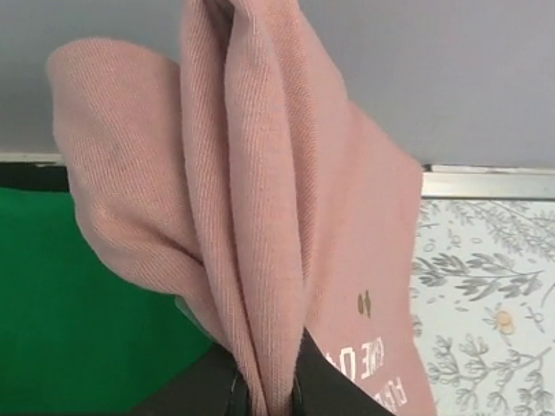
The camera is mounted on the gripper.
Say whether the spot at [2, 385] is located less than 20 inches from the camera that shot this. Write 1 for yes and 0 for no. 1
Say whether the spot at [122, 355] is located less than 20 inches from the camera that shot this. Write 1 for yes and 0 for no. 1
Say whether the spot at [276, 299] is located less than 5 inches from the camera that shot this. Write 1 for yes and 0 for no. 1
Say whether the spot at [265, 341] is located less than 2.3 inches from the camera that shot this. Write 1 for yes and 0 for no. 0
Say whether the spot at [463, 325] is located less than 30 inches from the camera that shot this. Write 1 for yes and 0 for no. 1
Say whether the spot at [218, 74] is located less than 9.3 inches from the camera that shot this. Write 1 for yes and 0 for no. 1
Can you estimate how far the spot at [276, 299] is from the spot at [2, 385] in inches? Approximately 8.1 inches
